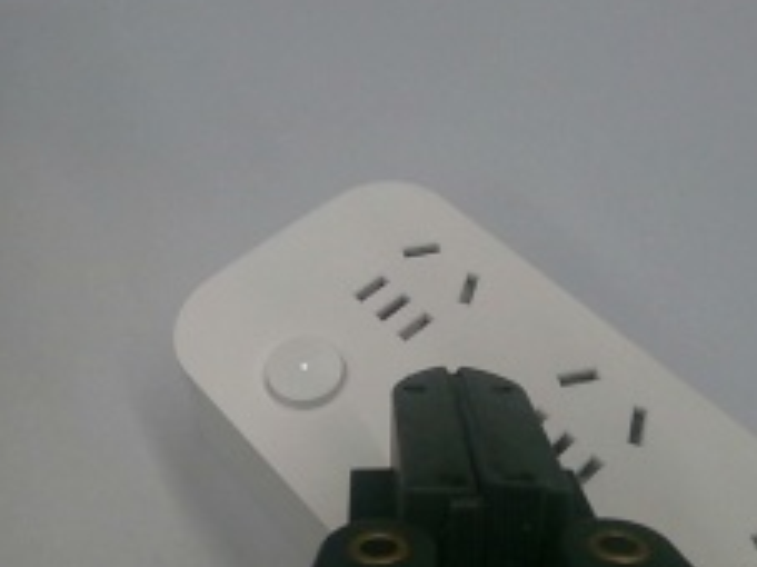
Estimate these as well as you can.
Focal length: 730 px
- What depth would a depth sensor at the camera report for the round button at (301, 365), in cm?
- Roughly 13 cm from the viewpoint.
